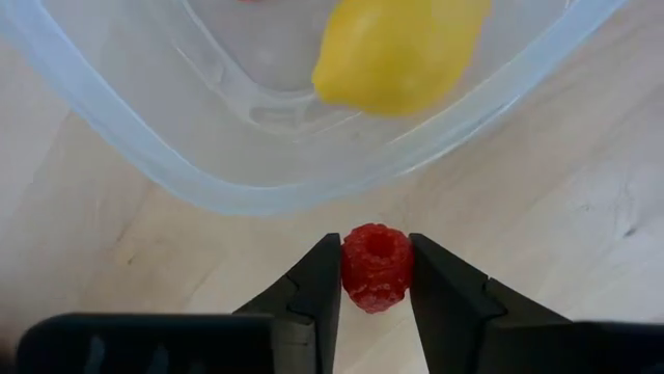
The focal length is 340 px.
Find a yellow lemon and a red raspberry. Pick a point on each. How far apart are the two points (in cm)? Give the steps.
Yellow lemon: pixel (399, 52), depth ≈ 11.0 cm
Red raspberry: pixel (378, 266), depth ≈ 9.0 cm
Gap across the image ≈ 6.6 cm
Depth gap = 11.0 - 9.0 = 2.0 cm
Total distance = √(gap across the image² + depth gap²) = √(6.6² + 2.0²) = 6.9 cm
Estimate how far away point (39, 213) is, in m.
0.166
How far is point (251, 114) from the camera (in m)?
0.147
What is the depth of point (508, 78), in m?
0.139
